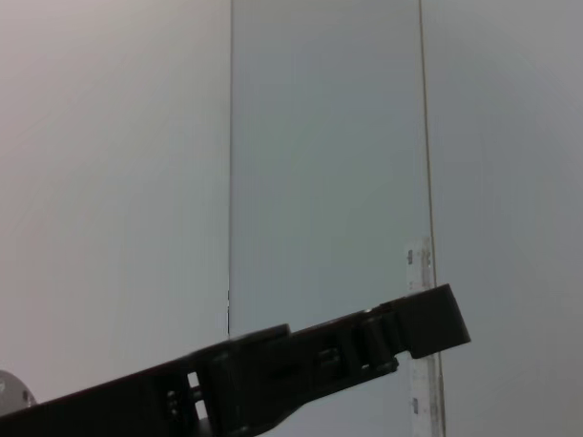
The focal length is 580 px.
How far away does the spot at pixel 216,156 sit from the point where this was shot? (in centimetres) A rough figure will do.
About 86 centimetres.
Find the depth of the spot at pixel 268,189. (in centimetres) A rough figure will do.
About 79 centimetres.
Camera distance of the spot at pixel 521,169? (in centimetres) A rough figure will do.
About 48 centimetres.
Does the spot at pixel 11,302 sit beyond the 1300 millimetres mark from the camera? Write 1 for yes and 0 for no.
0
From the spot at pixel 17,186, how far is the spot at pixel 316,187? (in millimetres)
About 362 millimetres.
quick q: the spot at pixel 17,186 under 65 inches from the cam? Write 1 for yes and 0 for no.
1
